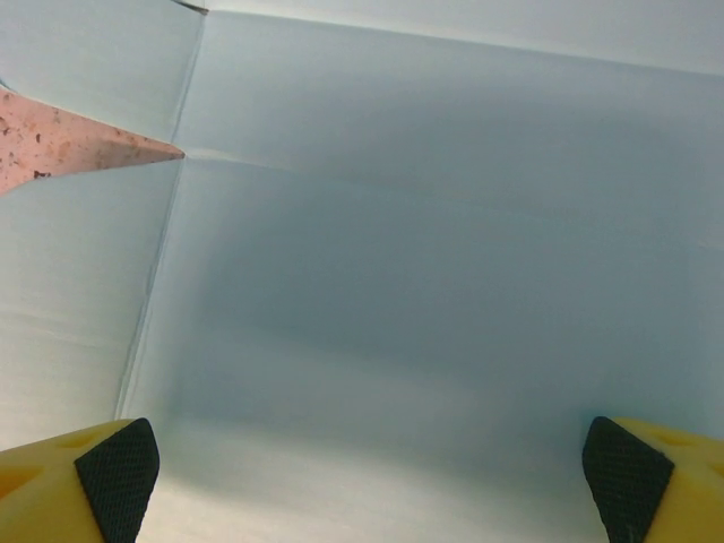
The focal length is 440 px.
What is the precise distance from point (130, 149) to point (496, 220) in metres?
0.10

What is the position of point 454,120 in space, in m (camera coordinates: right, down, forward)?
(0.022, -0.037, 0.106)

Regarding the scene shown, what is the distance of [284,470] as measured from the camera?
103mm

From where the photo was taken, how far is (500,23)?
0.11 m

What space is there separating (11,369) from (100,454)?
60 mm

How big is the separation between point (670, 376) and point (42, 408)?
0.492ft

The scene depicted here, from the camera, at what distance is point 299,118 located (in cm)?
11.1

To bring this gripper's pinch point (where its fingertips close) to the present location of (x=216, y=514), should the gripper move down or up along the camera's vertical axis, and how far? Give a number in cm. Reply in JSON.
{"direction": "down", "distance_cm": 2.2}

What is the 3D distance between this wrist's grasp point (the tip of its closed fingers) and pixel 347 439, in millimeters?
11

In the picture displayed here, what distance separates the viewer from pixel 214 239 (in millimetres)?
110

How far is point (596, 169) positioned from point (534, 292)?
3.2cm

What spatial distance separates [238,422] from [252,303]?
2.9 centimetres

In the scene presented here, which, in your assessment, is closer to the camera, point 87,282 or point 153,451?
point 153,451

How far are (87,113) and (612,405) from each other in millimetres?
149

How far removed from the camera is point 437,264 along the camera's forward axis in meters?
0.10

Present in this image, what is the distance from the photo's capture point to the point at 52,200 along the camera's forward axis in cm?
11.7

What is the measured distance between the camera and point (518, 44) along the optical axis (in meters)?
0.11

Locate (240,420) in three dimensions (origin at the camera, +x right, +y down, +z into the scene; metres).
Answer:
(-0.029, 0.034, 0.106)

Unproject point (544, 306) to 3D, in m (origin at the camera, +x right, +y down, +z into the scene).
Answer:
(0.041, 0.007, 0.100)

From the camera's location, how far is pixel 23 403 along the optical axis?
113mm

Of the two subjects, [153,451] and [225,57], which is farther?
[225,57]

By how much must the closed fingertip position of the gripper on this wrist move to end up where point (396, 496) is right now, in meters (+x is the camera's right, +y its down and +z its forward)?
(0.006, 0.015, 0.007)

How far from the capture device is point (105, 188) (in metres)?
0.12

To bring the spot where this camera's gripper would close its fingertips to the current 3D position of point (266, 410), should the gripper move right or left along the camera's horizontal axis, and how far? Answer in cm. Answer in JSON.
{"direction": "left", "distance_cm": 2.4}
